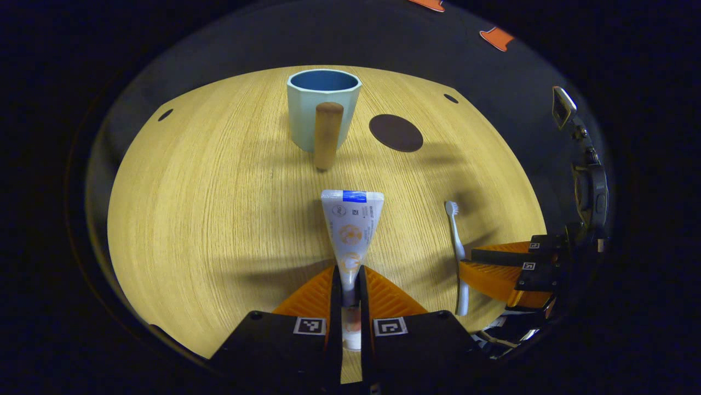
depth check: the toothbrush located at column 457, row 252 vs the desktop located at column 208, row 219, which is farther toothbrush
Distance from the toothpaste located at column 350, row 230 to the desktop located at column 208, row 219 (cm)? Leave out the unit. 16.7
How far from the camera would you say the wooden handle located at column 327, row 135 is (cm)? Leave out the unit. 14.5
